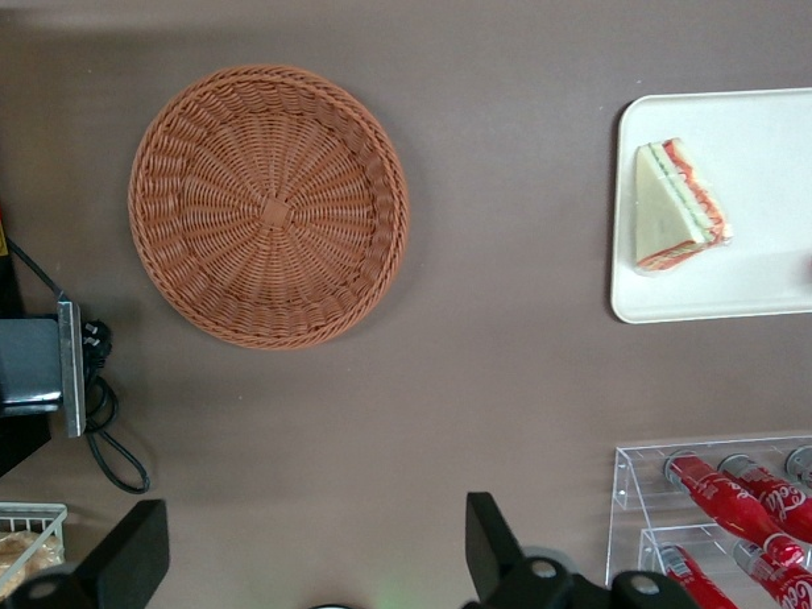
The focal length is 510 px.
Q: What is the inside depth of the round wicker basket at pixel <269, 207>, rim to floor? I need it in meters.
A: 0.046
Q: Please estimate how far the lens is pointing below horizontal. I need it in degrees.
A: 78
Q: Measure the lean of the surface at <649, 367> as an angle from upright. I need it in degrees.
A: 90
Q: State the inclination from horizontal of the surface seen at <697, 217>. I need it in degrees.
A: 41
